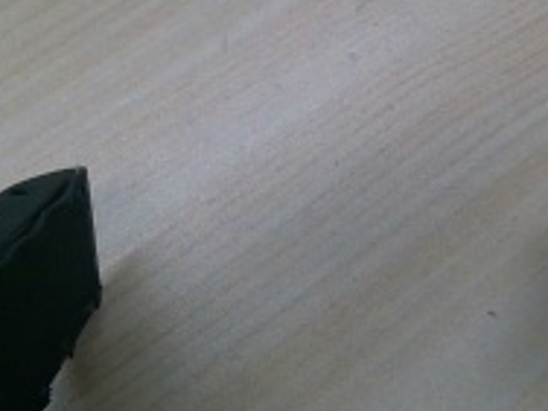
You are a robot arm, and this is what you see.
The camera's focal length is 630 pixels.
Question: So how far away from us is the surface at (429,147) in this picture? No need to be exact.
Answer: 11 centimetres

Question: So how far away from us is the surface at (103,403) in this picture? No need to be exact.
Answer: 10 centimetres

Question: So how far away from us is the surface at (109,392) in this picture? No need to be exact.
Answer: 10 centimetres

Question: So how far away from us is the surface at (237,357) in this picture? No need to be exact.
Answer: 10 centimetres

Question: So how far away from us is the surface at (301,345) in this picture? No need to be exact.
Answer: 10 centimetres

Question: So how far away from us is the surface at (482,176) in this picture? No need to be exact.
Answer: 11 centimetres

